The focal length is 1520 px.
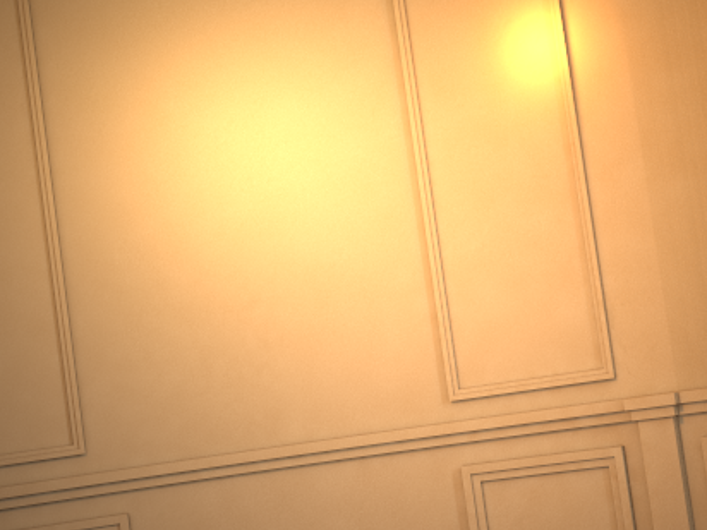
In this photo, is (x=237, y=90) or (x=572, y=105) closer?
(x=572, y=105)

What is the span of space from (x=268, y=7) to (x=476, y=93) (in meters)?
0.98

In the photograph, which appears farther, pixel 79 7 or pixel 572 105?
pixel 79 7

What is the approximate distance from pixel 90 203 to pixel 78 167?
16 centimetres

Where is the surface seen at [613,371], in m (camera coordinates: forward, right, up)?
(5.86, 1.01, -0.41)

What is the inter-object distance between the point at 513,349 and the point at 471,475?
1.78ft

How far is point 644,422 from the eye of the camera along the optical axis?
576cm

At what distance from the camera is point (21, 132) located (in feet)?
21.2

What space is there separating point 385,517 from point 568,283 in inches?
48.3

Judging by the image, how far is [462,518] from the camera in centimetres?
614

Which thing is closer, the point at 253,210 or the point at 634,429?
the point at 634,429

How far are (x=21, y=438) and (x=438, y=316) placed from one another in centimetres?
176

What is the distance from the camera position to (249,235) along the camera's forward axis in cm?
641

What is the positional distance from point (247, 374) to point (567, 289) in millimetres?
1385

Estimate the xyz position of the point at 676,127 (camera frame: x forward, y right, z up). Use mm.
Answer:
(5721, 1231, 524)

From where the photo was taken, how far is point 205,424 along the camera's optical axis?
6367mm

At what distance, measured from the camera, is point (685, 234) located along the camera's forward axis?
5.70 metres

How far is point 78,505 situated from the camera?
249 inches

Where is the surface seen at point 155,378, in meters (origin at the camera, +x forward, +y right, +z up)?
(6.38, -0.81, -0.47)

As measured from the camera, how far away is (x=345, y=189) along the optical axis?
635 centimetres

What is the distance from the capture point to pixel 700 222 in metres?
5.66
